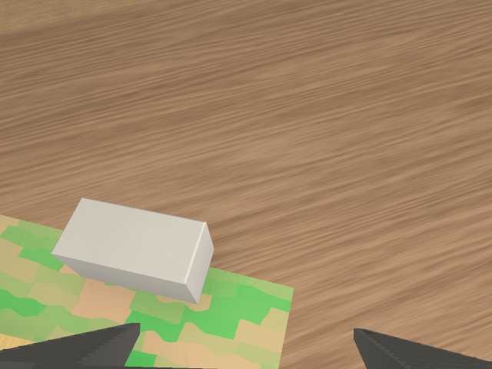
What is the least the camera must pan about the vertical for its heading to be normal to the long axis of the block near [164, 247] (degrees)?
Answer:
13
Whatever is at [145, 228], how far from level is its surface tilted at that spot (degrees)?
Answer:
0
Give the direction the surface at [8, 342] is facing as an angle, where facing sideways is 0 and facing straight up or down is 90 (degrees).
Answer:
90
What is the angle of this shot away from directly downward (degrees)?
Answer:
33
